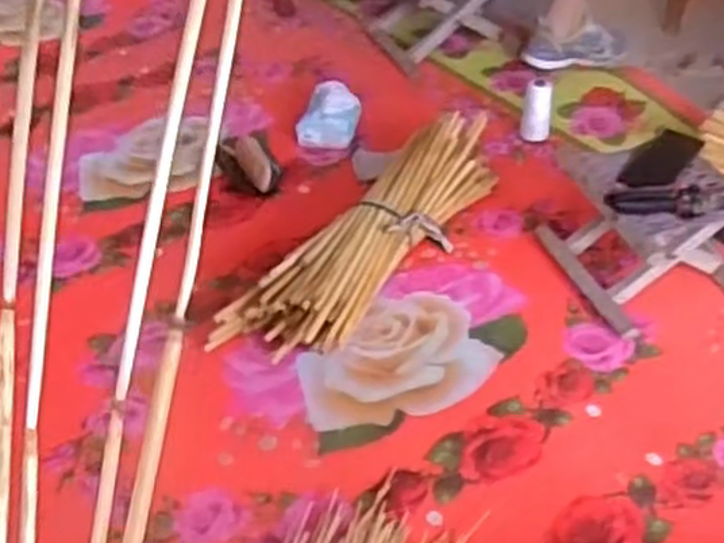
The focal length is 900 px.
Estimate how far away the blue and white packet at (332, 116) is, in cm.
175.0
